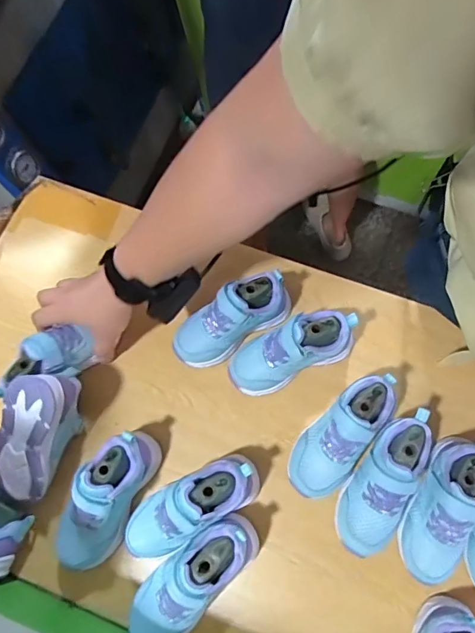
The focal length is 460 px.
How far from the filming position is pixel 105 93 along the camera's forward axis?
1.281m

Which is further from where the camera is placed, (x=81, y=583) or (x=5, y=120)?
(x=5, y=120)

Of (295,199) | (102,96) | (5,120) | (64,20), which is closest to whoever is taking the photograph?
(295,199)

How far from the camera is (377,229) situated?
4.648ft

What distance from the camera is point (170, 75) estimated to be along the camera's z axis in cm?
142.7

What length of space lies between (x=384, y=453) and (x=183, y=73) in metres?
1.358

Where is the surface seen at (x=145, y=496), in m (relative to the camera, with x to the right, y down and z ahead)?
(-0.103, 0.211, 0.531)

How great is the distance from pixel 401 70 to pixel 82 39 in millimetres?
1152

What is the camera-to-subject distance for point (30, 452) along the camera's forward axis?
1.687 ft

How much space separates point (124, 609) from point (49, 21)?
1119mm

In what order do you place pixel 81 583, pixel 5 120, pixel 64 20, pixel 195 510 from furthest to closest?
pixel 64 20, pixel 5 120, pixel 81 583, pixel 195 510

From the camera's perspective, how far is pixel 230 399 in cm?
56.6

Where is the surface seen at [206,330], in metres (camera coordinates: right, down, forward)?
(-0.032, 0.020, 0.548)

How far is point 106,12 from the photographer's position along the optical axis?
46.03 inches

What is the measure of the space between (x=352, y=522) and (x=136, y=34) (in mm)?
1280

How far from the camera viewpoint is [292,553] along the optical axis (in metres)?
0.490

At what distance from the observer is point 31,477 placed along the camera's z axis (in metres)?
0.521

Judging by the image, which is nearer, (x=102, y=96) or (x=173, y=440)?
(x=173, y=440)

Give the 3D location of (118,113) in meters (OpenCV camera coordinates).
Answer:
(-0.310, -0.541, 1.345)

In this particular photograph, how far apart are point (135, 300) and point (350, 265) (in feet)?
3.416

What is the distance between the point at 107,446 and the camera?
0.507 m

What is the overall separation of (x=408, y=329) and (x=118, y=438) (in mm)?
368

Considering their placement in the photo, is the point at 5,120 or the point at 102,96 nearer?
the point at 5,120
